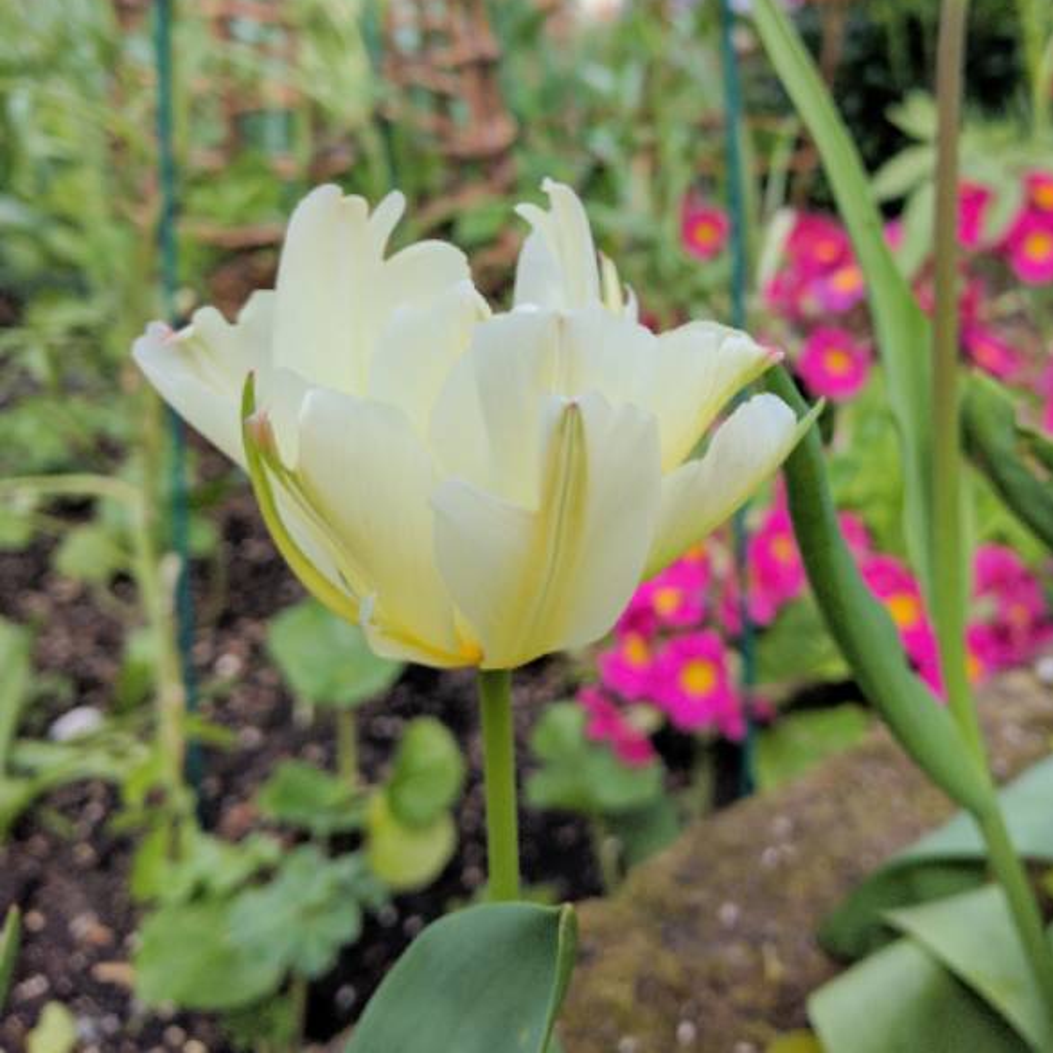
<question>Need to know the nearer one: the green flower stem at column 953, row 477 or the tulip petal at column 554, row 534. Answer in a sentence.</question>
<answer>Comparing the green flower stem at column 953, row 477 with the tulip petal at column 554, row 534, the nearer to the camera is the tulip petal.</answer>
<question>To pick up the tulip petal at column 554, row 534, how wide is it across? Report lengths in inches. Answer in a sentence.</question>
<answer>For the tulip petal at column 554, row 534, the width is 1.1in.</answer>
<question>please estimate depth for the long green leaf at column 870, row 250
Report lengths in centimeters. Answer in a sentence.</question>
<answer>The z-distance from the camera to the long green leaf at column 870, row 250 is 42.3cm.</answer>
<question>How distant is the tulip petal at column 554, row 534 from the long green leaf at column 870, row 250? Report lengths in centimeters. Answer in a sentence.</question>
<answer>A string stretched from the long green leaf at column 870, row 250 to the tulip petal at column 554, row 534 would measure 13.3cm.</answer>
